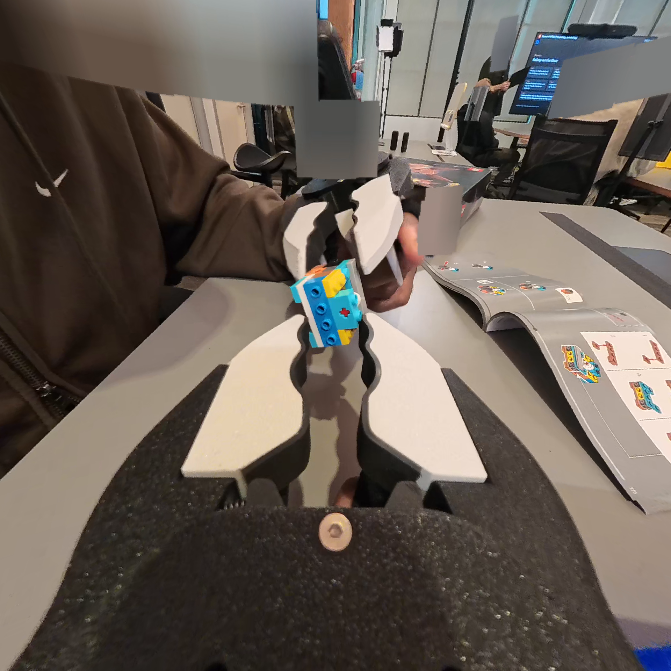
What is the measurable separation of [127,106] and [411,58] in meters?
6.760

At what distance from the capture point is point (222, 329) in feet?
0.924

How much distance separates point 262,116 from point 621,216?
170.2 cm

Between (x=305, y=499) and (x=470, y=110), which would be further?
(x=470, y=110)

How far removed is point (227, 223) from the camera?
0.347 metres

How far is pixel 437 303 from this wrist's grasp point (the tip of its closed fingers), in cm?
22.5

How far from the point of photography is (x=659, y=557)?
150 millimetres

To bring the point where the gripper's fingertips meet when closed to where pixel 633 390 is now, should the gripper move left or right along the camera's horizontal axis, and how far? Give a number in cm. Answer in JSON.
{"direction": "right", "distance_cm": 23.2}

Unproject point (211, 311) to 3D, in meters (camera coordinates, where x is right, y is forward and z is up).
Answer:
(-0.134, 0.303, 0.026)

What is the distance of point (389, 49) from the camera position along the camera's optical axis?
3.874m

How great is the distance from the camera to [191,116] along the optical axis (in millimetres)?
2555

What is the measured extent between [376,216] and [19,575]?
0.250 m

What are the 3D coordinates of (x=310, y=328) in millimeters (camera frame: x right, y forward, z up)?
(-12, 132, 3)

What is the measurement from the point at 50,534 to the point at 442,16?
7.165 meters

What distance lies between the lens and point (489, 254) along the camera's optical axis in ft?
1.458

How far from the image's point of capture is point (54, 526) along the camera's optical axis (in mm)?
150

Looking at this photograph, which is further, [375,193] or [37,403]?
[37,403]

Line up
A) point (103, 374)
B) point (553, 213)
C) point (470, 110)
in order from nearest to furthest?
point (103, 374) → point (553, 213) → point (470, 110)

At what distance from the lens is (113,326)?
25.2 cm

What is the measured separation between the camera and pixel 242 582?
0.143 ft

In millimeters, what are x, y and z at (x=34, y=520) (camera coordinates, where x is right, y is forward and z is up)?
(-163, 152, -100)

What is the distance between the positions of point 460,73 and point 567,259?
6.547 metres

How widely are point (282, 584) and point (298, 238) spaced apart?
159 millimetres

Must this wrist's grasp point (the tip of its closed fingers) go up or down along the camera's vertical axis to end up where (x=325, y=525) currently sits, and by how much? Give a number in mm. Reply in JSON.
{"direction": "down", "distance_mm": 43}

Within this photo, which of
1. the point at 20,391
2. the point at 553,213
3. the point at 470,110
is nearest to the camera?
the point at 20,391

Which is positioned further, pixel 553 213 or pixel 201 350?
pixel 553 213

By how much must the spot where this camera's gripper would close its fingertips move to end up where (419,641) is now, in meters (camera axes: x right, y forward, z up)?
(0.012, -0.105, -0.051)
